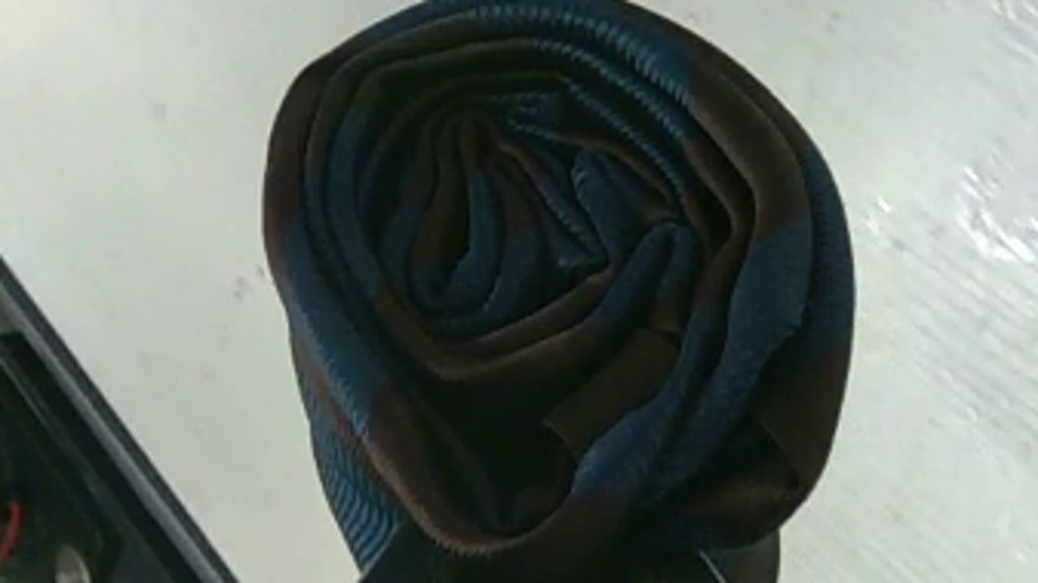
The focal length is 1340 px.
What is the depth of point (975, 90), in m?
0.296
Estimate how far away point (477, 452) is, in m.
0.137
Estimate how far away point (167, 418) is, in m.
0.553
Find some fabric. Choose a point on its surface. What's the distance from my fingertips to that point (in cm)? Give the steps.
Where the fingertips would meet: at (546, 524), depth ≈ 14.9 cm
Fabric: at (560, 262), depth ≈ 14.6 cm
Ahead = object depth − fingertip depth = 14.6 − 14.9 = -0.3 cm
Right of the fingertips ≈ 0.2 cm
Down from the fingertips ≈ -2.9 cm
Straight-line distance = √(ahead² + right² + down²) = √((-0.3)² + 0.2² + (-2.9)²) = 2.9 cm
